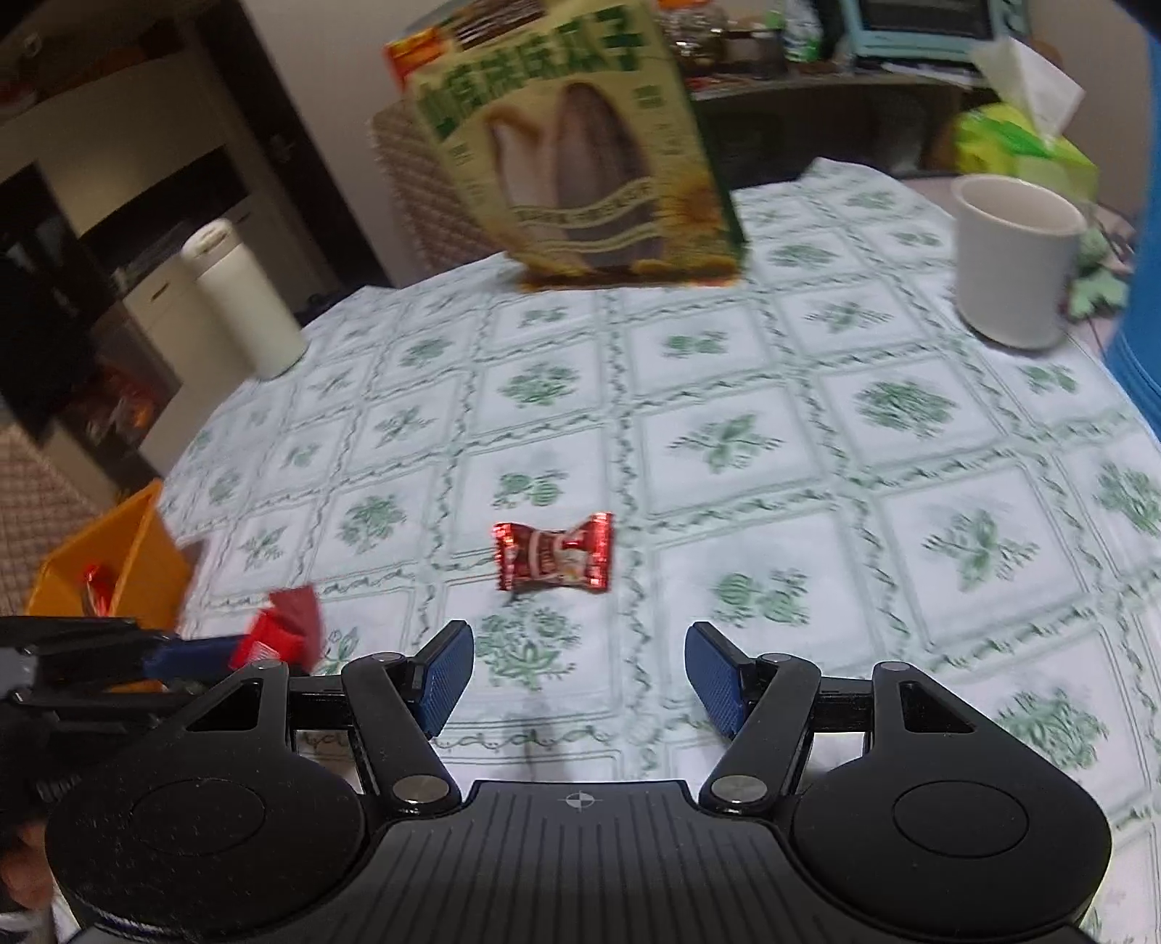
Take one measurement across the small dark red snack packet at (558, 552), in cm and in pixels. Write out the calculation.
Physical size ≈ 5.0 cm
Opposite edges: (495, 552), (610, 552)
Size in the image = 610 − 495 = 115 px
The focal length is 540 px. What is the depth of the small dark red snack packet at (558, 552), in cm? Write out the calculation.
Depth = focal length × physical size ÷ size in the image = 540 × 5.0 ÷ 115 = 23.5 cm
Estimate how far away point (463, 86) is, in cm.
27.8
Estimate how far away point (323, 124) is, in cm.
97.4
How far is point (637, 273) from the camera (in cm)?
38.0
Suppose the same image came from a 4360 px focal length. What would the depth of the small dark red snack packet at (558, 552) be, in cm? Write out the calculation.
Depth = focal length × physical size ÷ size in the image = 4360 × 5.0 ÷ 115 = 189.6 cm
